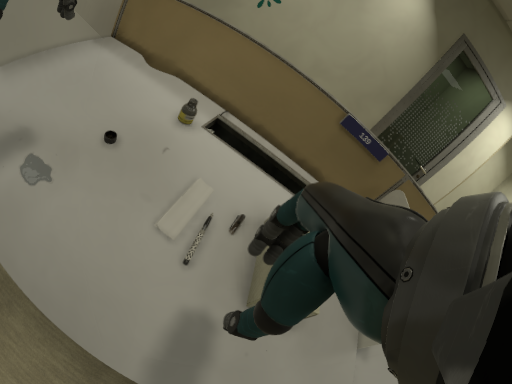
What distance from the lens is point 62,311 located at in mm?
187

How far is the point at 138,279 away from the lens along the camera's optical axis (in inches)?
11.04

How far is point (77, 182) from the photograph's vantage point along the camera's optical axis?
11.78 inches

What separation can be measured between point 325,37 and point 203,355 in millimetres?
1973

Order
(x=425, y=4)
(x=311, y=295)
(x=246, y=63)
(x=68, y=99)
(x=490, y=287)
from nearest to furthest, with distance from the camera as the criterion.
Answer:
1. (x=490, y=287)
2. (x=311, y=295)
3. (x=68, y=99)
4. (x=246, y=63)
5. (x=425, y=4)

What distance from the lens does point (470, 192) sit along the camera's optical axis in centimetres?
214.4

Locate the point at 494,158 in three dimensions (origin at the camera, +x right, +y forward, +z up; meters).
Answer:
(3.136, 1.755, 0.440)

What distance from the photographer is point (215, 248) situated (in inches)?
15.28

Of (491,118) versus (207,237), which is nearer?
(207,237)

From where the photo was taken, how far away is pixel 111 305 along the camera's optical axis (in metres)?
0.235

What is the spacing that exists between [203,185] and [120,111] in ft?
0.904

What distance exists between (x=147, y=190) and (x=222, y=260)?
0.604 ft

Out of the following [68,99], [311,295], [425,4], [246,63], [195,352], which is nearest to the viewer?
[311,295]

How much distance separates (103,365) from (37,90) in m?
0.984

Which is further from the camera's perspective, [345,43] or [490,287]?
[345,43]

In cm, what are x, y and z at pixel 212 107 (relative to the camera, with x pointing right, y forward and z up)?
(-13.6, 66.7, 26.5)

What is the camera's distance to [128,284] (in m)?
0.267

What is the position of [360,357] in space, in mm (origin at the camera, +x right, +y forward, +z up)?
(252, 402, -399)

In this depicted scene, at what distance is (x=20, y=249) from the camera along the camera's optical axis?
0.610ft

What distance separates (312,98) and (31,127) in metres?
0.723

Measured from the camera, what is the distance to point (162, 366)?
0.221m

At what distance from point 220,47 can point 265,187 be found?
1.514 feet

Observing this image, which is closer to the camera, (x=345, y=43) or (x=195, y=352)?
(x=195, y=352)
